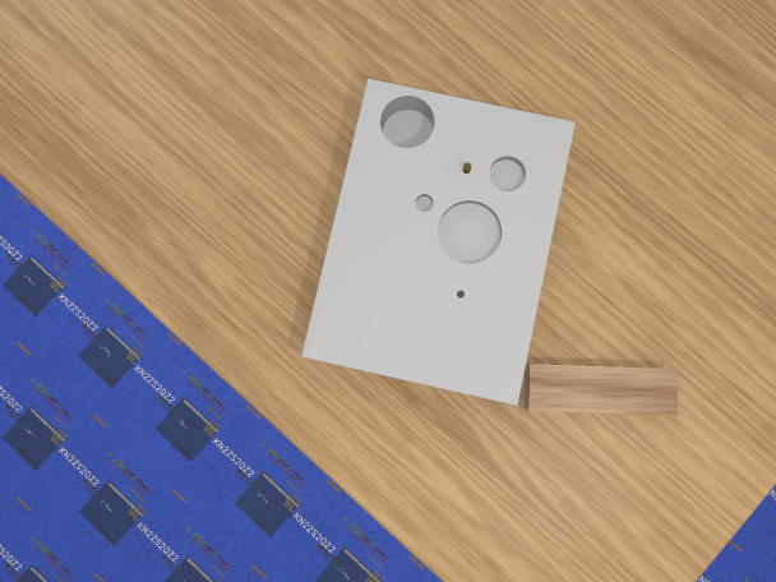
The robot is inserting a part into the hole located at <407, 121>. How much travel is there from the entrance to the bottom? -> 1 inch
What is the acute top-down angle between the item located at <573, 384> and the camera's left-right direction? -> 2 degrees
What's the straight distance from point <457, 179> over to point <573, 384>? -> 7 inches
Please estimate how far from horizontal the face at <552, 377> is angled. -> 0 degrees
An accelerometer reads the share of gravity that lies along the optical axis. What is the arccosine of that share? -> 7 degrees
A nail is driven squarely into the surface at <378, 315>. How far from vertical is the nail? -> 0 degrees
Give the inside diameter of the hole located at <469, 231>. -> 2 inches
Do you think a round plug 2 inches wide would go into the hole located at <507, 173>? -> nope
